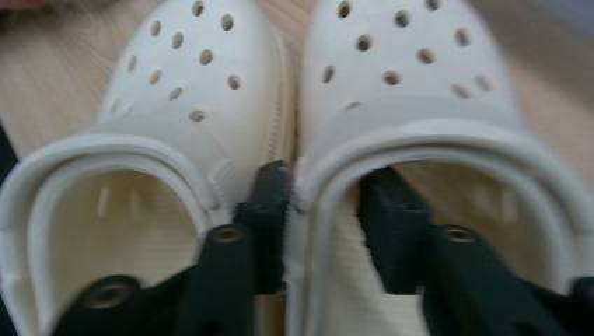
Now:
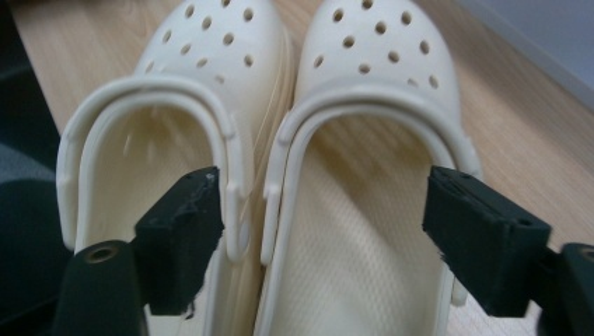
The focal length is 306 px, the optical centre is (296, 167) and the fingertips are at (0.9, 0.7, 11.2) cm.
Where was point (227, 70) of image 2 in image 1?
[208, 100]
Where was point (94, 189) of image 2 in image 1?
[54, 280]
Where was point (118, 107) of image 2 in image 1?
[62, 181]
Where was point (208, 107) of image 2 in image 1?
[176, 170]
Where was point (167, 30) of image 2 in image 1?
[131, 55]
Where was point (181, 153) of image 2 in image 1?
[169, 201]
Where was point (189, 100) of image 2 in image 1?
[152, 162]
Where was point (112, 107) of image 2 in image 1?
[55, 182]
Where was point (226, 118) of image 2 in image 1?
[202, 184]
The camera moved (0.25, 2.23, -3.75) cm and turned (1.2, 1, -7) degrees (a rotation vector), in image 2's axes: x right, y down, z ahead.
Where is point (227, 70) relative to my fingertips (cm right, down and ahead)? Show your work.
Same point in image 1: (208, 100)
Lens distortion: small
With the camera's turn undone = (208, 100) rotated by (-1.2, -1, 7) degrees = (211, 96)
Parallax in y = 96 - 70 = 26 px
Pixels from centre = 96 - 167 = -71 px
Depth = (focal length * move down - pixels from centre * move ahead) / parallax = (306 * 2.23 - (-71) * (-3.75)) / 26 = (682.38 - 266.25) / 26 = 416.13 / 26 = 16.0 cm
Right of the camera = (x - centre x) * depth / focal length = (227 - 296) * 16.0 / 306 = -3.6 cm
Down from the camera = (y - centre y) * depth / focal length = (70 - 167) * 16.0 / 306 = -5.1 cm
Offset = (right, down, depth) - fingertips = (-3.6, -5.1, 16.0) - (0.9, 0.7, 11.2) = (-4.5, -5.8, 4.8) cm
Between the fingers? no
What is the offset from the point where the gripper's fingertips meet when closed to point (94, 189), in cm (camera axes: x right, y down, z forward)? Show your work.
Same point in image 1: (54, 280)
Lens distortion: small
With the camera's turn undone = (54, 280) rotated by (-1.2, -1, 7) degrees = (31, 258)
Parallax in y = 258 - 189 = 69 px
Pixels from centre = 258 - 167 = 91 px
Depth = (focal length * move down - pixels from centre * move ahead) / parallax = (306 * 2.23 - 91 * (-3.75)) / 69 = (682.38 - (-341.25)) / 69 = 1023.63 / 69 = 14.8 cm
Right of the camera = (x - centre x) * depth / focal length = (94 - 296) * 14.8 / 306 = -9.8 cm
Down from the camera = (y - centre y) * depth / focal length = (189 - 167) * 14.8 / 306 = 1.1 cm
Offset = (right, down, depth) - fingertips = (-9.8, 1.1, 14.8) - (0.9, 0.7, 11.2) = (-10.7, 0.4, 3.6) cm
Between the fingers? no
